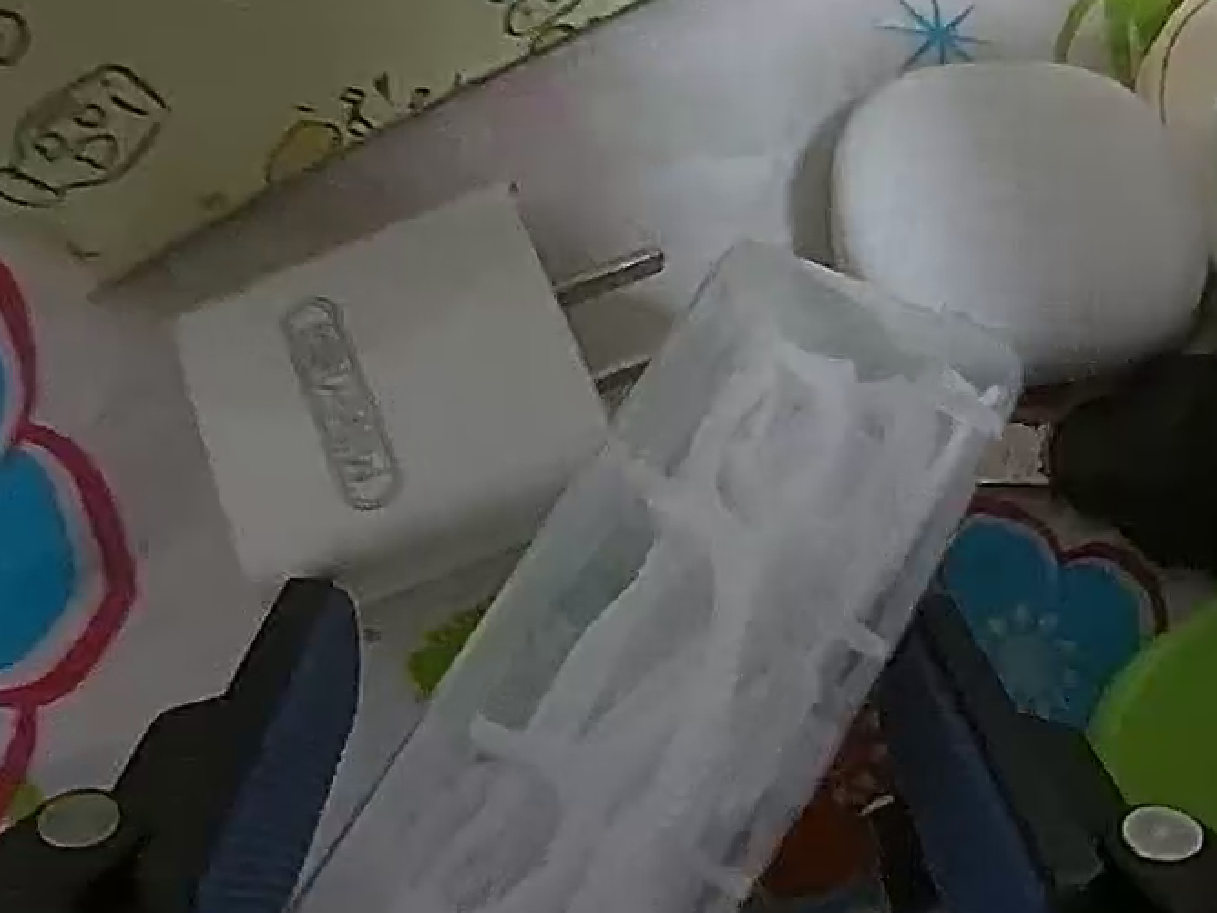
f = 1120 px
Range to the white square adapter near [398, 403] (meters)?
0.126 meters
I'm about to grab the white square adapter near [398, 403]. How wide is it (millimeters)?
45 millimeters
